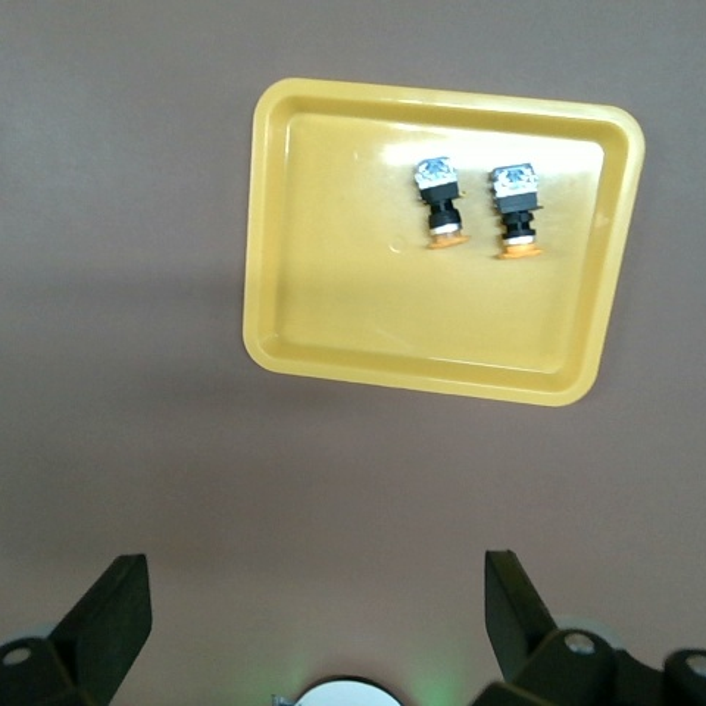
### Could you tell me the side and height adjustment to line the gripper up with the yellow tray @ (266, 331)?
(A) 7.1 cm to the right; 3.7 cm down
(B) 7.1 cm to the right; 3.7 cm up
(C) 7.1 cm to the left; 3.7 cm up
(D) 7.1 cm to the left; 3.7 cm down
(C) 7.1 cm to the left; 3.7 cm up

### Robot self-check: advance 20 cm in gripper direction; still short of the yellow tray?
(A) No
(B) Yes
(B) Yes

